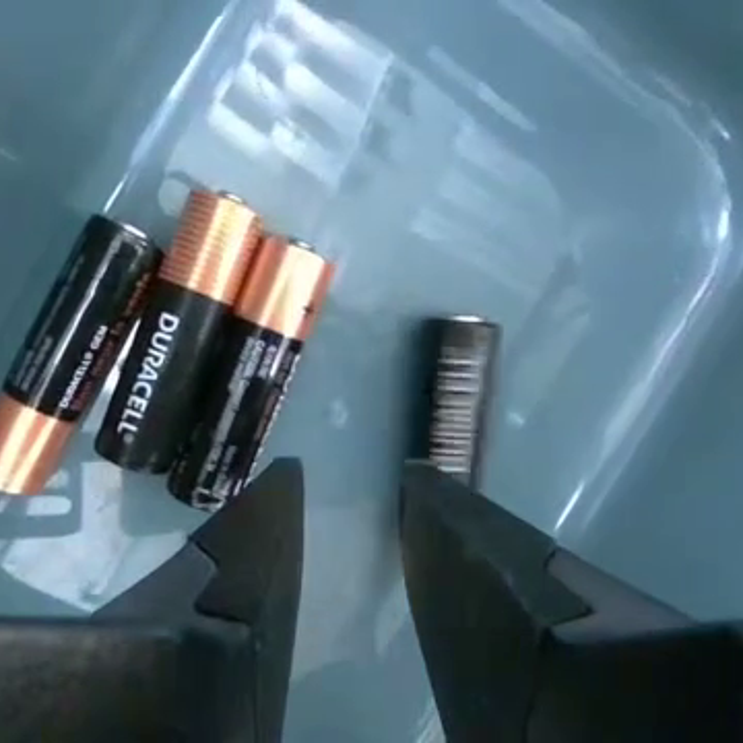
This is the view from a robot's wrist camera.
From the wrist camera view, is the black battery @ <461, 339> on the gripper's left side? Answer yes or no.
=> No.
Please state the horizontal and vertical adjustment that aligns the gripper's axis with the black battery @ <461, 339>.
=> Right: 1.9 cm and up: 2.2 cm.
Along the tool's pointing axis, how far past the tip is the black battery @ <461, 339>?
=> 1.6 cm.
